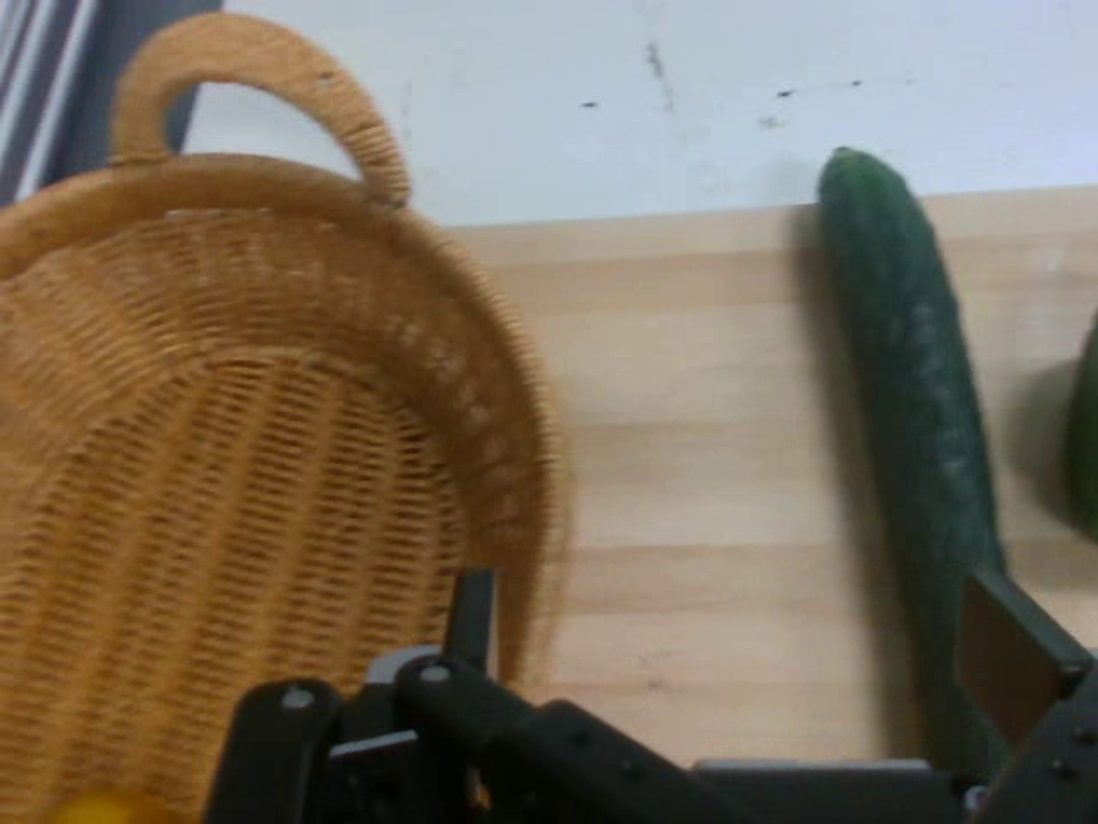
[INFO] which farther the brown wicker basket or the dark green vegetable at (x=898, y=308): The brown wicker basket.
